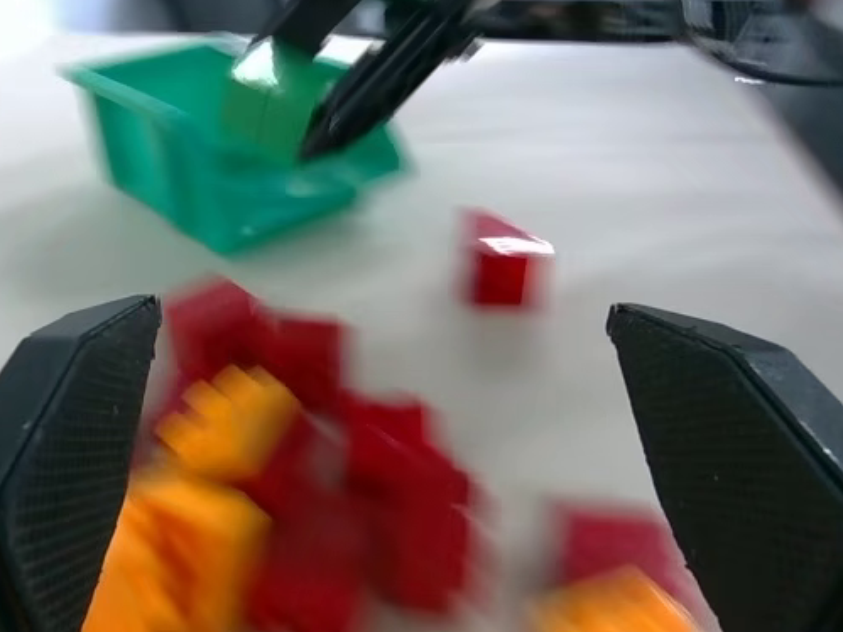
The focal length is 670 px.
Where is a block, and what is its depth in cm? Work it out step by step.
Location: (505, 261)
Opposite edges: (508, 223), (508, 306)
Span in pixels = 306 - 223 = 83 px
Actual span ≈ 4.1 cm
Depth = focal length × actual span / span in pixels = 670 × 4.1 / 83 = 33.1 cm
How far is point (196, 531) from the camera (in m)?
0.169
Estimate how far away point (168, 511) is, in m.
0.173
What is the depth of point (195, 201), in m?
0.370
